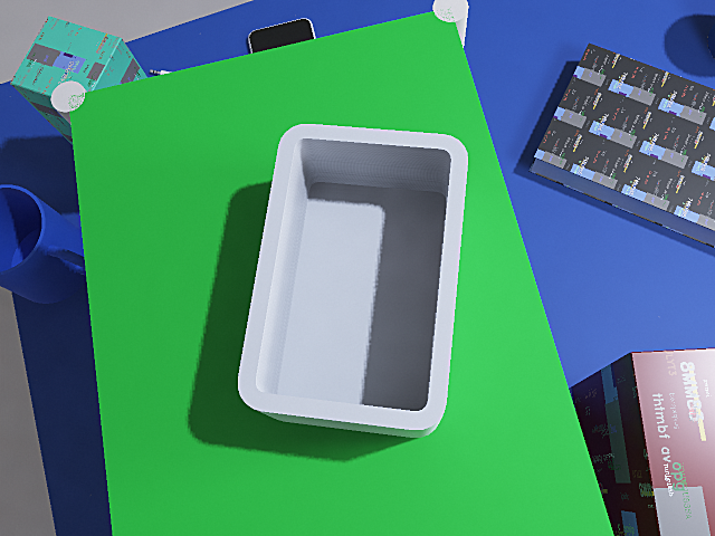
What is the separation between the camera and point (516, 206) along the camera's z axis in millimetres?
704

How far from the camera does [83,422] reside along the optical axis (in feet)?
2.208

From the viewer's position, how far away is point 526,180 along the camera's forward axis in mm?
712

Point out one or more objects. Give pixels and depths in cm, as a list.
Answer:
- bin [356,280]: 34.5 cm
- mug [49,254]: 63.6 cm

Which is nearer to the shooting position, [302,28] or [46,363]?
[46,363]

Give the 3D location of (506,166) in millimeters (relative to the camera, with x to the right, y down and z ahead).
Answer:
(154, -104, 718)

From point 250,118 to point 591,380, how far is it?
1.117 feet

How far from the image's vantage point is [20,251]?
0.727 metres

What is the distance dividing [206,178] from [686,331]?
495 mm

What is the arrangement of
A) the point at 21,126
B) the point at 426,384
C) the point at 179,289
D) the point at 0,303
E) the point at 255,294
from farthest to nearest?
the point at 0,303, the point at 21,126, the point at 179,289, the point at 426,384, the point at 255,294

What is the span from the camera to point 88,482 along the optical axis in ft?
2.152

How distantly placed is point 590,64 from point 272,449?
555mm

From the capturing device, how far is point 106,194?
0.373 metres

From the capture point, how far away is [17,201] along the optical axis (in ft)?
2.207

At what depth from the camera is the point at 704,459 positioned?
1.400 feet

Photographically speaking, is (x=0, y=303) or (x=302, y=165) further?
(x=0, y=303)

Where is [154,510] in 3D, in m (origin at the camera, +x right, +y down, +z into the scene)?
(-0.094, 0.113, 0.323)

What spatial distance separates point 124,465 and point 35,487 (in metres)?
1.417
